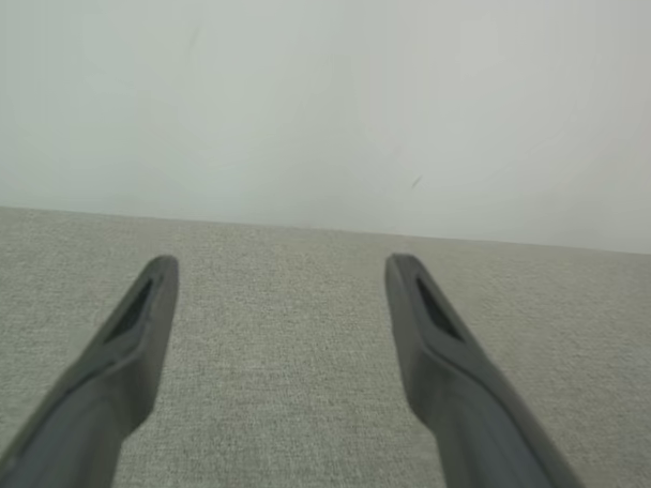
[request] In this picture, how far from the camera is the surface at x=349, y=414?
[reply] 22.9 cm.
[request] i need the depth for the surface at x=131, y=473
[reply] 18.3 cm.
[request] Please tell me the depth of the surface at x=135, y=111 as seen from the camera.
[reply] 48.7 cm.
[request] How far back from the lens is the surface at x=548, y=42?
[reply] 56.1 cm.
[request] How much farther than the surface at x=288, y=3 is the surface at x=601, y=17 from the camera?
[reply] 8.2 cm.
[request] What's the camera's distance to the surface at x=324, y=14?
[reply] 49.4 cm.
[request] The surface at x=135, y=111 is how far from the surface at x=601, y=17?
[reply] 49.2 cm.
